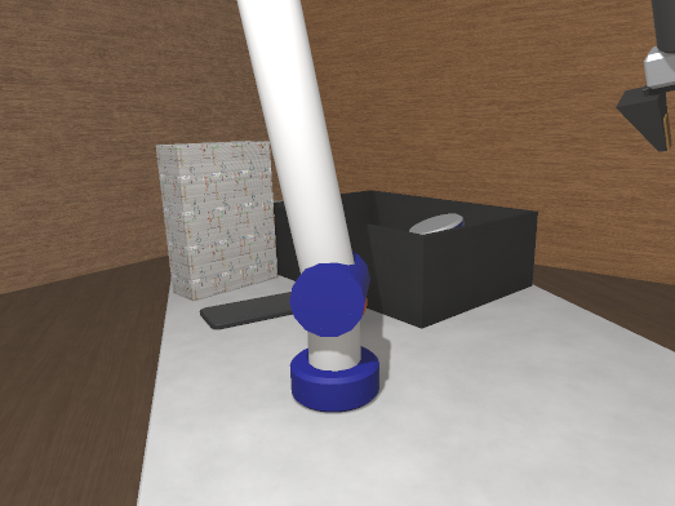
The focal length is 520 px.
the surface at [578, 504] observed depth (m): 0.350
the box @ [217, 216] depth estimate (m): 0.799
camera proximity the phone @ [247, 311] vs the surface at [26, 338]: phone @ [247, 311]
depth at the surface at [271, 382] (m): 0.535
